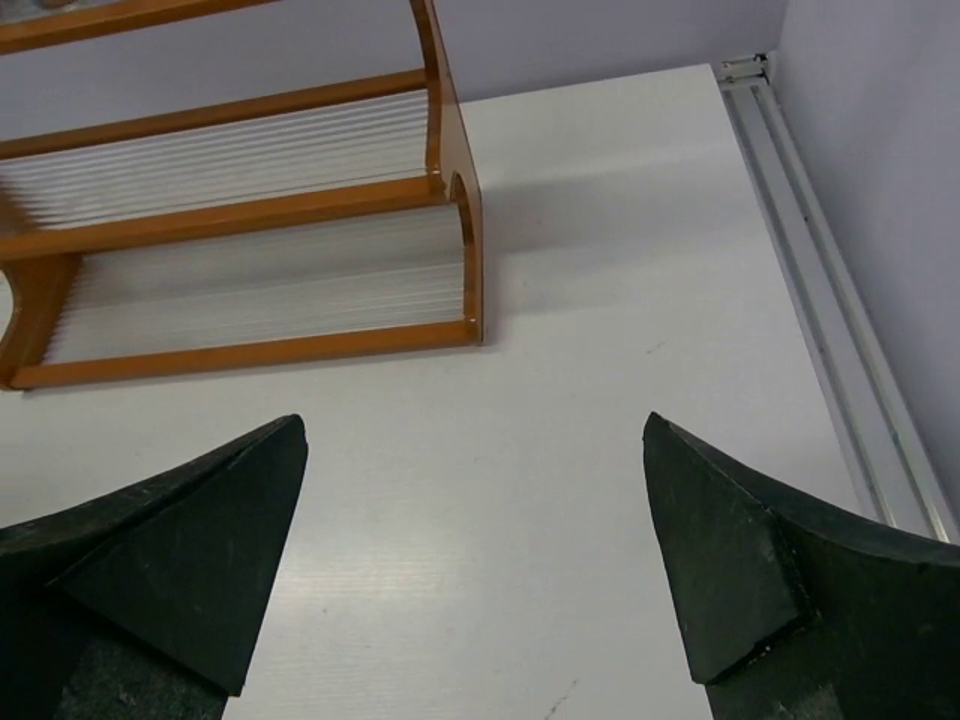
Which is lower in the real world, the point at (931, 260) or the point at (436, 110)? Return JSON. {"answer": "point at (931, 260)"}
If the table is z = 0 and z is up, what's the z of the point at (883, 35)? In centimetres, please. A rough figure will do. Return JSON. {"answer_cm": 12}
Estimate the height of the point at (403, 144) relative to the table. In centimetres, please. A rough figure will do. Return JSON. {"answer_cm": 9}
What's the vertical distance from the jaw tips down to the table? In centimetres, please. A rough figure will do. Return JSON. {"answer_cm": 32}
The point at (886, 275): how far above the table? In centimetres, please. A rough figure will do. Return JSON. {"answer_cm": 0}
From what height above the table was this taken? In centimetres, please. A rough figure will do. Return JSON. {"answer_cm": 46}
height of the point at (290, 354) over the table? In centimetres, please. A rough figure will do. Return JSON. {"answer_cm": 2}
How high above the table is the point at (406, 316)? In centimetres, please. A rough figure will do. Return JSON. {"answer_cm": 0}
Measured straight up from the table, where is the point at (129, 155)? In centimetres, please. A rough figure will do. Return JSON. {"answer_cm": 13}
